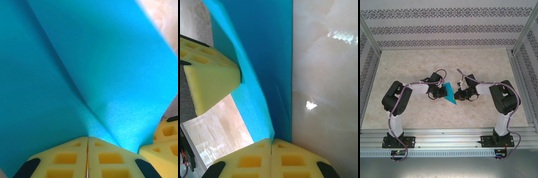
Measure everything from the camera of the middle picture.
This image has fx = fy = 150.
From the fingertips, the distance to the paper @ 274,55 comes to 6cm.
